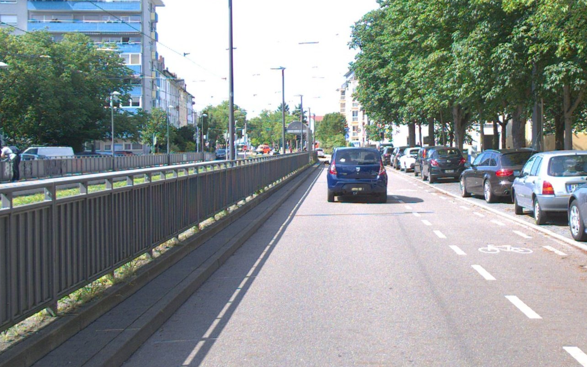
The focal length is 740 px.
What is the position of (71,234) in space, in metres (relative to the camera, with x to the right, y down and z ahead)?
(-1.75, 0.38, 6.04)

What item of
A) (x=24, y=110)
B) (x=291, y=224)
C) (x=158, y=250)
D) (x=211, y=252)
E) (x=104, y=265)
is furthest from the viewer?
(x=24, y=110)

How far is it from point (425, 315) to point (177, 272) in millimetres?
2923

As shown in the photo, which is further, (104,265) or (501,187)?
(501,187)

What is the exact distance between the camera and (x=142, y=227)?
26.6 ft

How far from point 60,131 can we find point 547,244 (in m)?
65.7

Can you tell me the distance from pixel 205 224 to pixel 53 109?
6137 centimetres

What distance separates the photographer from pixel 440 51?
32065mm

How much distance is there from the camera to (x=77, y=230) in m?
6.17

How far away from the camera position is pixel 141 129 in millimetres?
81081

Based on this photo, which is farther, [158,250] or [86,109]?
[86,109]

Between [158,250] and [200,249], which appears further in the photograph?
[200,249]

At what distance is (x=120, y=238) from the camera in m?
7.30

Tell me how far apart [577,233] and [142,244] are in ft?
24.4

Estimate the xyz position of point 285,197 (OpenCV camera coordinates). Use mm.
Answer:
(-218, 379, 20956)

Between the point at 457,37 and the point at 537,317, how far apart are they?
23.3 meters

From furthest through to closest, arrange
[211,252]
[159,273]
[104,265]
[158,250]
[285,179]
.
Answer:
[285,179]
[211,252]
[158,250]
[159,273]
[104,265]

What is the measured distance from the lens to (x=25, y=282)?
5.22 metres

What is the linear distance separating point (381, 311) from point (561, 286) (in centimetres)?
249

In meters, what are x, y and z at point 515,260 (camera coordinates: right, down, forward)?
(3.05, 1.01, 9.95)

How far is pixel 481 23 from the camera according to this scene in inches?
1013

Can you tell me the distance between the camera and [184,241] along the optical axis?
991 centimetres

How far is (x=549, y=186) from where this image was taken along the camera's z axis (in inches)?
552
